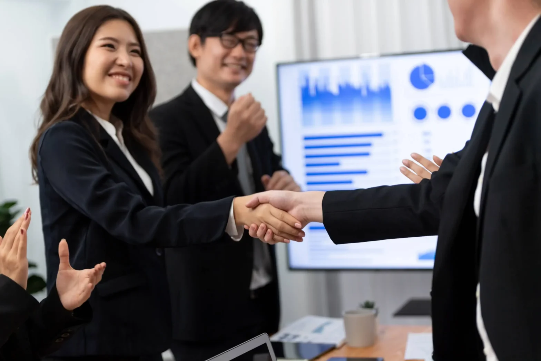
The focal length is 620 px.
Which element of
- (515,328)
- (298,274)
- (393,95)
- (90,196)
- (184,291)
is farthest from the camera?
(298,274)

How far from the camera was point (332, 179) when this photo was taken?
9.80ft

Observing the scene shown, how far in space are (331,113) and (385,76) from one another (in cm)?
31

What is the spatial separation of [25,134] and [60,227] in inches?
85.2

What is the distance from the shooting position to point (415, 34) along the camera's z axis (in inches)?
125

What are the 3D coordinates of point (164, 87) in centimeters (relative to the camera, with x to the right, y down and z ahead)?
(-55, -49, 324)

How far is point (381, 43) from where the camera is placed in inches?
126

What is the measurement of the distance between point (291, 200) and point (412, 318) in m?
1.89

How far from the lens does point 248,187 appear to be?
2336 mm

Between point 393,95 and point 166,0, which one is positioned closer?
point 393,95

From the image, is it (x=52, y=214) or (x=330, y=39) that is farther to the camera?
(x=330, y=39)

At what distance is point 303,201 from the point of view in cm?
168

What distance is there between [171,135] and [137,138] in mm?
352

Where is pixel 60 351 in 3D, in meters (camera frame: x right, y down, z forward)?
(-0.52, 0.42, 1.53)

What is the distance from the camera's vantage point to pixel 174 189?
7.07 ft

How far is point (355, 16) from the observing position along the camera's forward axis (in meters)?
3.22

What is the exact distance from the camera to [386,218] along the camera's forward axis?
141 cm

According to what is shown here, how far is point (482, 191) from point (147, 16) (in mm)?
2891

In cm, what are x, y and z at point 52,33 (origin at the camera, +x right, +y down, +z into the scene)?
(-126, -85, 358)

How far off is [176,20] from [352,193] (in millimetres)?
2276

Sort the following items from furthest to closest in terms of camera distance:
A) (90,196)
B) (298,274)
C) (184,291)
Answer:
(298,274) → (184,291) → (90,196)

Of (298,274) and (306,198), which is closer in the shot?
(306,198)

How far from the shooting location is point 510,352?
0.86m
